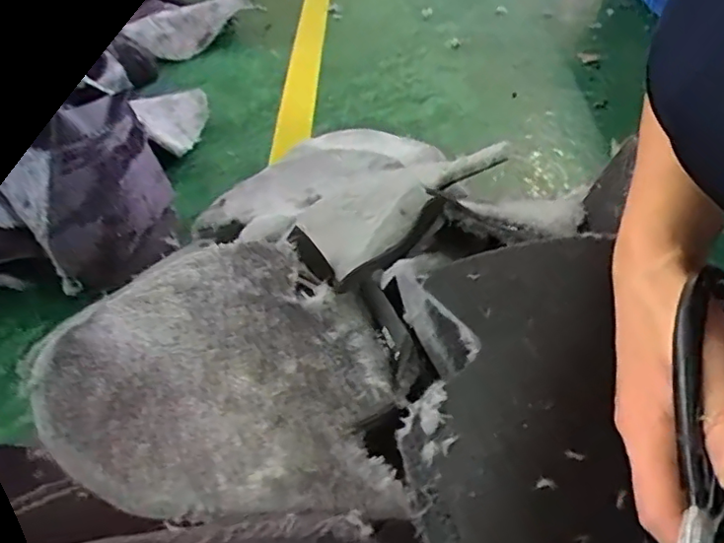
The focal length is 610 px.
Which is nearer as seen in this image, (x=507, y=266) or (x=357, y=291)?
(x=507, y=266)

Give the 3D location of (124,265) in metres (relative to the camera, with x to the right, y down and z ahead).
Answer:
(-0.227, -0.006, 0.586)

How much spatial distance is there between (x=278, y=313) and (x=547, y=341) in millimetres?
173

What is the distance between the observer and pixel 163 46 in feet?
3.266

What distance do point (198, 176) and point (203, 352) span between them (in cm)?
40.0

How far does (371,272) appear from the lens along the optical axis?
410 millimetres

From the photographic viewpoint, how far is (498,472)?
301mm

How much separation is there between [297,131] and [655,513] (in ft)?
2.246

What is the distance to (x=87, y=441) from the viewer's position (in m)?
0.298

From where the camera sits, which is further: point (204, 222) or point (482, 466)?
point (204, 222)

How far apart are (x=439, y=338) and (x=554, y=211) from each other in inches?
4.85

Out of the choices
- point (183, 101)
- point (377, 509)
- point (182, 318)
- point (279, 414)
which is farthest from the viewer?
point (183, 101)

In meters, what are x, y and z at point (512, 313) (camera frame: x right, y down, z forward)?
(0.083, 0.023, 0.339)

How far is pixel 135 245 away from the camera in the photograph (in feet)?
1.971

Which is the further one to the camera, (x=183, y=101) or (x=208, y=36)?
(x=208, y=36)

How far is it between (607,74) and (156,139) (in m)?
0.611

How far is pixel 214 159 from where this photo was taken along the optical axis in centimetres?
76.7

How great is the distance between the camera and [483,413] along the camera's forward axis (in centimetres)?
31.5

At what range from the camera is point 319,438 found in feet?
1.084

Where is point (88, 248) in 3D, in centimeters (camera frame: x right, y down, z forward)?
(-24.9, -2.1, 55.6)

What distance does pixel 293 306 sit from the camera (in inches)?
16.18

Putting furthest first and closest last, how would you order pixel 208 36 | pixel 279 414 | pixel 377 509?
pixel 208 36
pixel 279 414
pixel 377 509

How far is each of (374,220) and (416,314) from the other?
0.157m
